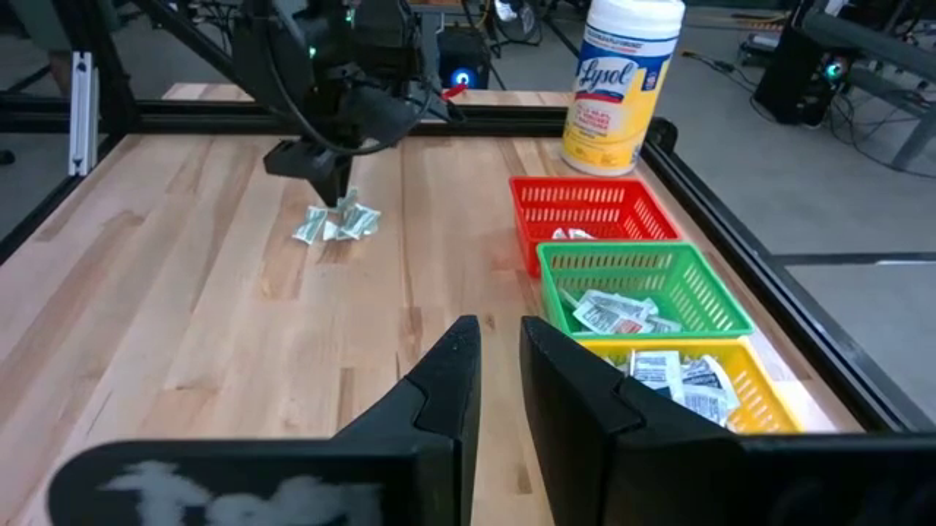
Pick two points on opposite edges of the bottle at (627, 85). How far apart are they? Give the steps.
Real size: about 10.3 cm
Endpoints: (576, 74), (659, 92)
Apparent size = sqrt((659 - 576)^2 + (92 - 74)^2) = 85 px
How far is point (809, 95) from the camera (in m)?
3.110
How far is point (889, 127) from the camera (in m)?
3.159
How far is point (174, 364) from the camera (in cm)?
36.9
